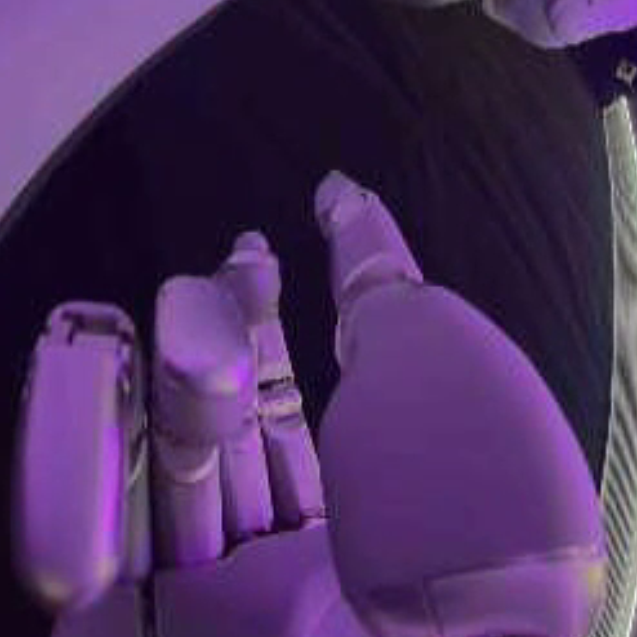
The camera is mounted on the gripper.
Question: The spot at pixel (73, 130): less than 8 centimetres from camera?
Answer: no

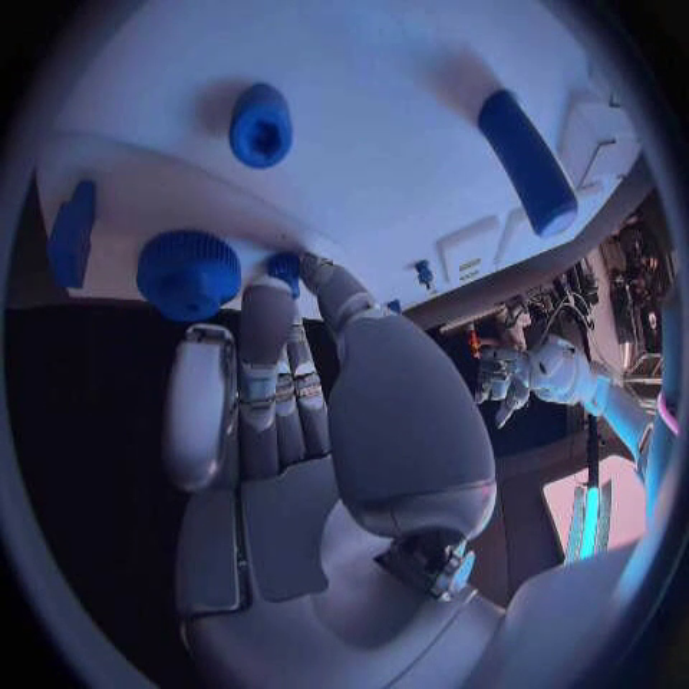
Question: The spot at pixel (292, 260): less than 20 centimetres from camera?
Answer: yes

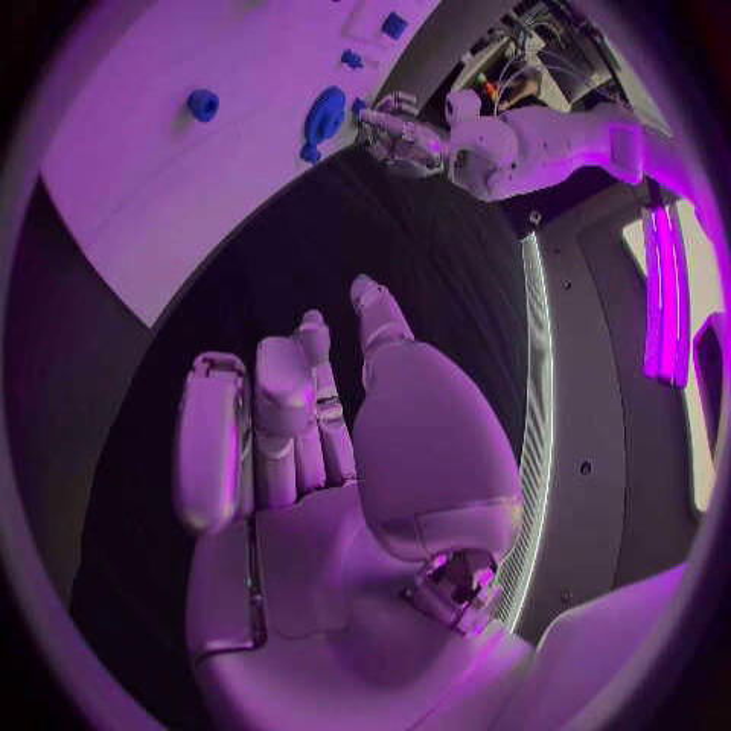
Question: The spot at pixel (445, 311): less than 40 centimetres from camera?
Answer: no

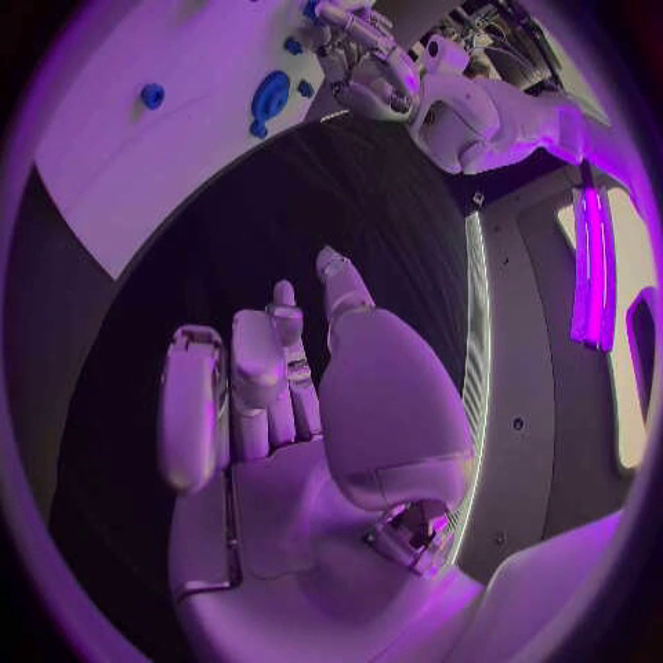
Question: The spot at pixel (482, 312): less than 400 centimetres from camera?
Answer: yes

